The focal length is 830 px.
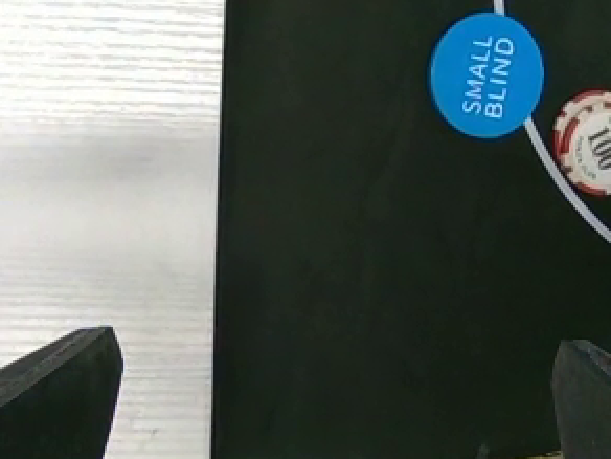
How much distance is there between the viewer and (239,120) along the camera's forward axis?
32.0 centimetres

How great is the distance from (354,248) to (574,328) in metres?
0.112

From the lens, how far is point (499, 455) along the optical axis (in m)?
0.365

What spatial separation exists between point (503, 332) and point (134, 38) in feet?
0.638

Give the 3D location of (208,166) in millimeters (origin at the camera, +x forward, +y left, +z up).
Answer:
(320, 37, 24)

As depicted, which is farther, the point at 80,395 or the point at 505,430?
the point at 505,430

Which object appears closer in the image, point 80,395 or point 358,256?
point 80,395

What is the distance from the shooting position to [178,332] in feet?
1.070

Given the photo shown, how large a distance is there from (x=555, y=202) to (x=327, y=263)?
0.105 m

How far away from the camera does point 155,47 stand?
0.310 meters

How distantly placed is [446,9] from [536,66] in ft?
0.148

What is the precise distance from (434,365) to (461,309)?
0.027 metres

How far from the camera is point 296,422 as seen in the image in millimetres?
342

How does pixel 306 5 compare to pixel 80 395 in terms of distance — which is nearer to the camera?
pixel 80 395

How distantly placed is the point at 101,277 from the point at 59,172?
4.2cm

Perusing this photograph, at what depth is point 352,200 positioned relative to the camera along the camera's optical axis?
33.4 centimetres

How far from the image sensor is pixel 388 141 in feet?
1.095

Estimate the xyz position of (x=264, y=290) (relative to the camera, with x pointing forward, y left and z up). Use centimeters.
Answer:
(33.1, 1.6, -2.4)

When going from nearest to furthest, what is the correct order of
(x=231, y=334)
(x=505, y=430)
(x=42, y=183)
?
1. (x=42, y=183)
2. (x=231, y=334)
3. (x=505, y=430)

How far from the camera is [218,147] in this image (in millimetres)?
320

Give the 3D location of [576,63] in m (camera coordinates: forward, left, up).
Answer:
(0.348, -0.116, 0.071)

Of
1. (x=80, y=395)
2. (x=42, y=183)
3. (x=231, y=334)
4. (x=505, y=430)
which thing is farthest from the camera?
(x=505, y=430)

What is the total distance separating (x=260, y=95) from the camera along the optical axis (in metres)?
0.320
